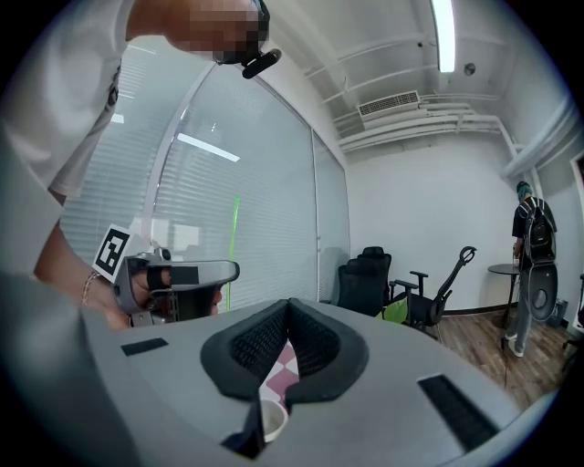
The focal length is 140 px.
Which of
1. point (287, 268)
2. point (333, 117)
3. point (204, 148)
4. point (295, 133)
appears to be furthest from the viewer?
point (333, 117)

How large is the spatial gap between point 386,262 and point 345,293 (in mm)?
882

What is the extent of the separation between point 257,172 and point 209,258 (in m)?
0.501

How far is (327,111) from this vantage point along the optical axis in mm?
1790

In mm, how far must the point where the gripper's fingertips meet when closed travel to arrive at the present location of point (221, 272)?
85

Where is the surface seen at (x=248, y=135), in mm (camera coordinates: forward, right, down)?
(668, -242, -536)

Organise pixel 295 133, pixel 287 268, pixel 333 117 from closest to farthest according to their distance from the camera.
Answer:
1. pixel 287 268
2. pixel 295 133
3. pixel 333 117

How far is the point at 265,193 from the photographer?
0.749 m

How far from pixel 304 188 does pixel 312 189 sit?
13.0 centimetres

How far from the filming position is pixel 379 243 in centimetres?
187.7

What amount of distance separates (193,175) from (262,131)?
0.545 meters

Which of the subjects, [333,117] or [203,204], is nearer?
[203,204]

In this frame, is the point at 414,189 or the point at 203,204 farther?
the point at 414,189

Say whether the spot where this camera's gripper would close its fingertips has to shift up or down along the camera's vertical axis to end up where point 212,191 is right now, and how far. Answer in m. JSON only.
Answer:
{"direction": "up", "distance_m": 0.217}

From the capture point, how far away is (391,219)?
71.07 inches

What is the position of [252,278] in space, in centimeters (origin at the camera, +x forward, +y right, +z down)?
(64.0, -19.2, 23.6)

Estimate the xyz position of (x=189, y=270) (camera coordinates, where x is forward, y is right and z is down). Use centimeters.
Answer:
(12.8, -11.3, 4.4)

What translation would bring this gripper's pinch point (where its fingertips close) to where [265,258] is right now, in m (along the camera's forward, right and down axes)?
(0.612, -0.130, 0.097)

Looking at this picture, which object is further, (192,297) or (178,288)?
(192,297)

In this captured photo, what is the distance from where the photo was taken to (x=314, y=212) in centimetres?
116.0

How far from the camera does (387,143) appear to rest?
6.170 feet

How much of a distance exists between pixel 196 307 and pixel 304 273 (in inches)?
35.09

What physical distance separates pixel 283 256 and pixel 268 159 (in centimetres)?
60.4

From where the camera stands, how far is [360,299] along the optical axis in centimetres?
114.6

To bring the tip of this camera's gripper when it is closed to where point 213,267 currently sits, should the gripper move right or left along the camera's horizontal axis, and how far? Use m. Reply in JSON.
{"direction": "left", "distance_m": 0.083}

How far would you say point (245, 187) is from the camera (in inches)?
25.50

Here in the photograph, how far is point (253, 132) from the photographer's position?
2.277ft
